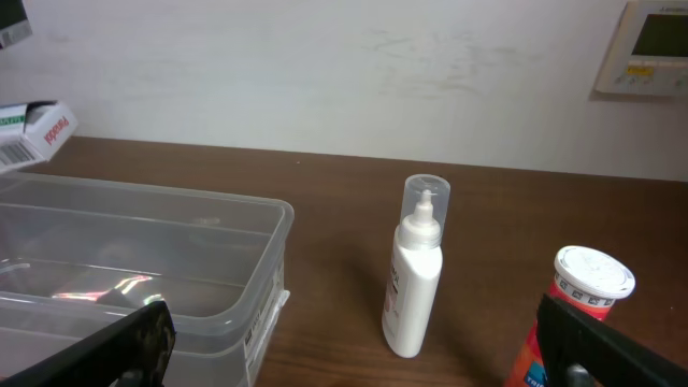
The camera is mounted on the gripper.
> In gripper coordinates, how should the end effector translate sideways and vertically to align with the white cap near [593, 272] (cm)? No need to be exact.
right 12 cm and down 4 cm
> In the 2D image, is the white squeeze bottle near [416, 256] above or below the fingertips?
above
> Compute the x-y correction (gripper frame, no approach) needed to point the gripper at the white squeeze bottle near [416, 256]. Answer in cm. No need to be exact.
right 5 cm and down 7 cm
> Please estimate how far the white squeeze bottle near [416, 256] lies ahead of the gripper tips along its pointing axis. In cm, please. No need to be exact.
13 cm
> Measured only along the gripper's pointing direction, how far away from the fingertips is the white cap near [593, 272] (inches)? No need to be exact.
3 in
